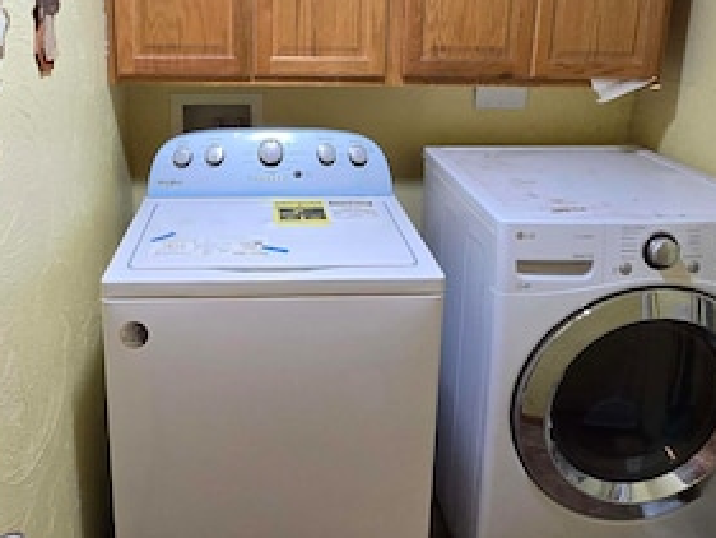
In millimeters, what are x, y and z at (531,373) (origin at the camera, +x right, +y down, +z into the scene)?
(374, 212, 1623)

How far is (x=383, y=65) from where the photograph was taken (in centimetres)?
181

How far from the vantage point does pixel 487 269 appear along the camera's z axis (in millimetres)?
1597

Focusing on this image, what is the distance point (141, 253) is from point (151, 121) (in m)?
0.77

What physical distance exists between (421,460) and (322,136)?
881mm

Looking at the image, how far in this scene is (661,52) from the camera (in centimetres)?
190

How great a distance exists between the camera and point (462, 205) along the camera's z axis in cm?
177

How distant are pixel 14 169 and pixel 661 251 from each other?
4.30ft

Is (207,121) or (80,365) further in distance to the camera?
(207,121)

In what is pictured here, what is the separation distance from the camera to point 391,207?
182 centimetres

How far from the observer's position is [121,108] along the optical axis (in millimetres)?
1936

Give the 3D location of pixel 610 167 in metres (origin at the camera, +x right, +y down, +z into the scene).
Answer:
(0.71, -0.31, 1.99)

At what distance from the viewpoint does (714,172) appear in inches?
76.5

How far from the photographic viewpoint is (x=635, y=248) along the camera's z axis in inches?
61.3

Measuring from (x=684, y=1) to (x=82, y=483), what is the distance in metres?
2.05

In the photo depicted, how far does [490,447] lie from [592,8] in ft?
3.81

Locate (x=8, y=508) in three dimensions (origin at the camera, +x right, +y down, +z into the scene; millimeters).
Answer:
(-558, 367, 1120)

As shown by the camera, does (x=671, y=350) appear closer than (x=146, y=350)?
No

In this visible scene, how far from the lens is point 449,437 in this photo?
1.96 meters

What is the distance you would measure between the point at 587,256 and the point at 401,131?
2.79ft
